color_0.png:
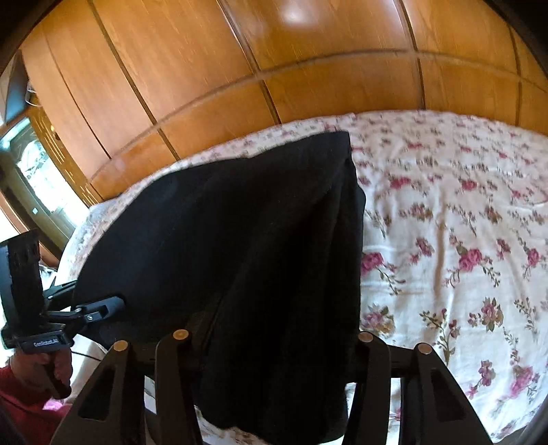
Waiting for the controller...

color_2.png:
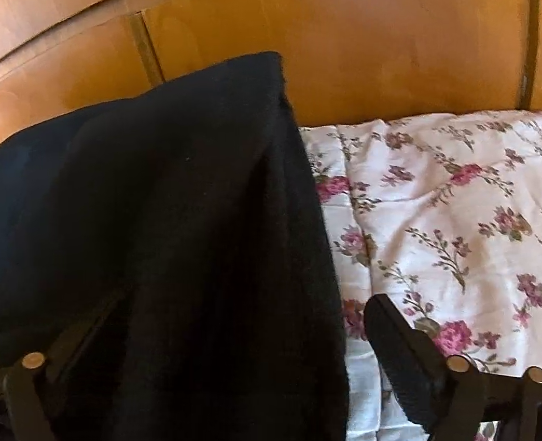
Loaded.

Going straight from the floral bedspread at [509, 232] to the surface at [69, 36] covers 37.1cm.
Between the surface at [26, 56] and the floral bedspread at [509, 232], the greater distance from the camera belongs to the surface at [26, 56].
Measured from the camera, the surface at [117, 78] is 24.0cm away.
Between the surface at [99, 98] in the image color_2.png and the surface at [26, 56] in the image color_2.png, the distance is 10.0cm.
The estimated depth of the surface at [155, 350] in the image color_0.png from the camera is 6.7cm.
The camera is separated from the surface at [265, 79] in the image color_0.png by 40.4cm.
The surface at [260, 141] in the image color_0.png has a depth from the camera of 44.7cm.
